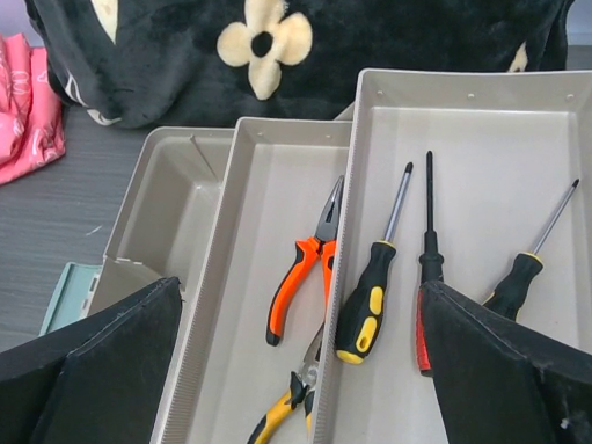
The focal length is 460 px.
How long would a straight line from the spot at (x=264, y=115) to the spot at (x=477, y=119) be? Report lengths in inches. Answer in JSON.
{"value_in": 9.5}
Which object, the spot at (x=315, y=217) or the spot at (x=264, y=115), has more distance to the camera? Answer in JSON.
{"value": "spot at (x=264, y=115)"}
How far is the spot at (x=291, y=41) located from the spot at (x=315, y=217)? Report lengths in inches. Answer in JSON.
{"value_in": 6.7}
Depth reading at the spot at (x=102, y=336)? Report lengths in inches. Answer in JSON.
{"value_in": 3.7}
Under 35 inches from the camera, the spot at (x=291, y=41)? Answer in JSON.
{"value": true}
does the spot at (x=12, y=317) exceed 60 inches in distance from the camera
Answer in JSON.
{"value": false}
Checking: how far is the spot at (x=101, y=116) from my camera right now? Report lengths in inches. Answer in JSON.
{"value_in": 25.3}
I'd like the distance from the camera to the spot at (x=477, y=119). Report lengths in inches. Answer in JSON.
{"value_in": 13.8}
